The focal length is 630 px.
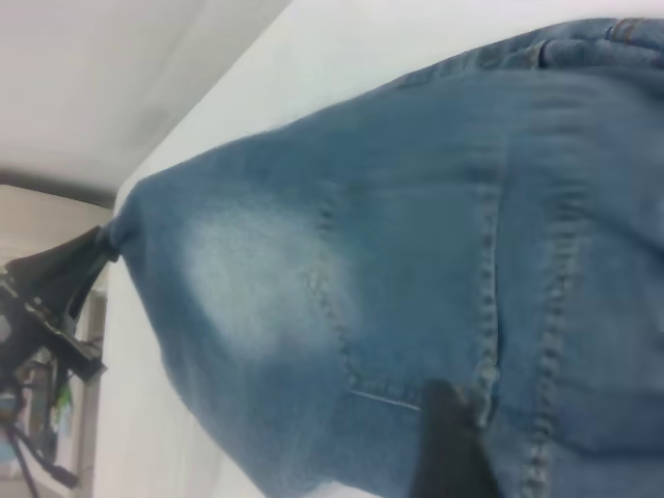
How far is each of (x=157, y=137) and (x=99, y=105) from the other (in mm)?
105

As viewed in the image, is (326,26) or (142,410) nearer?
(326,26)

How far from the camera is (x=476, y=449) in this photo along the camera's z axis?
0.097 meters

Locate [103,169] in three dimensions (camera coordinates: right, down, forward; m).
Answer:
(-0.351, -0.135, 0.998)

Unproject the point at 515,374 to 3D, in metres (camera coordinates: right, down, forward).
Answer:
(0.067, 0.042, 0.224)

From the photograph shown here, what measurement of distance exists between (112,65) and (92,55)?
26mm

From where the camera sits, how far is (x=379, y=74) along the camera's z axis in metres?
0.394

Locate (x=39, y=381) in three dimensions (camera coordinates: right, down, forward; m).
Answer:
(-0.956, 0.421, 2.126)

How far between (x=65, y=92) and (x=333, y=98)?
0.444 meters

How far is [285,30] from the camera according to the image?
52.5cm

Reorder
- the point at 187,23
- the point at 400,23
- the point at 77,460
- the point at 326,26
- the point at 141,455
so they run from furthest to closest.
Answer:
1. the point at 77,460
2. the point at 141,455
3. the point at 187,23
4. the point at 326,26
5. the point at 400,23

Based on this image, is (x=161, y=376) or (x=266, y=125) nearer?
(x=266, y=125)

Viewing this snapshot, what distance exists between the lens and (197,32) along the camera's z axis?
61.0cm

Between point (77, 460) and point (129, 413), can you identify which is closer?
point (129, 413)

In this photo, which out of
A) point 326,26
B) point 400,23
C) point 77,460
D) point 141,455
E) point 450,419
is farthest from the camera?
point 77,460

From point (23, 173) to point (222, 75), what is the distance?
1.678 feet

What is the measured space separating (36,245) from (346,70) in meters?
0.748

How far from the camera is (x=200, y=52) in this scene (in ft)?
2.119

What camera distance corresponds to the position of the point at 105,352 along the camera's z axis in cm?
95.4

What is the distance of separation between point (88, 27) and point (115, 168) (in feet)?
1.337

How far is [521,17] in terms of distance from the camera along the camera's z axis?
0.296 meters

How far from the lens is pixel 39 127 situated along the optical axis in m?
0.850

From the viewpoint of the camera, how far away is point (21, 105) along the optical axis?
78.5cm
